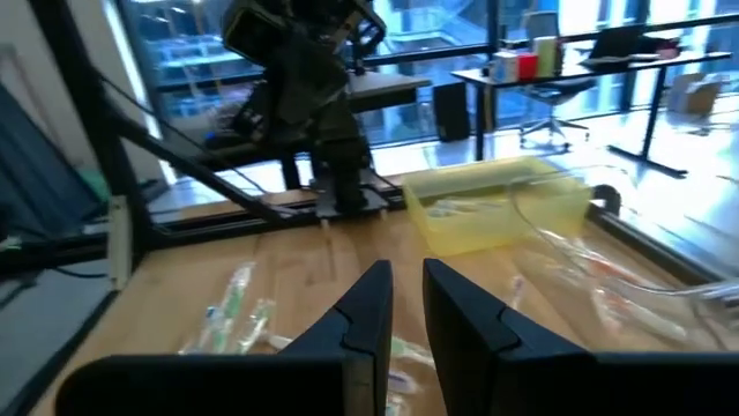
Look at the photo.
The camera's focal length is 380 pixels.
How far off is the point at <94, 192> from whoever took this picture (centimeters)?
It's roughly 292.7 cm from the lens.
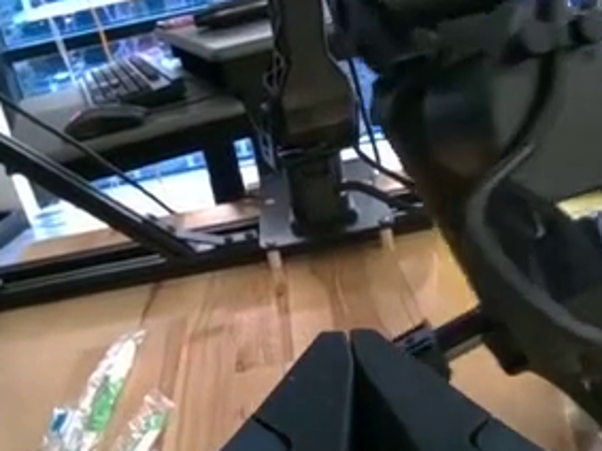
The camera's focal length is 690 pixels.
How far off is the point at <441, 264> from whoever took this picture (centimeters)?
It's roughly 58.1 cm from the lens.
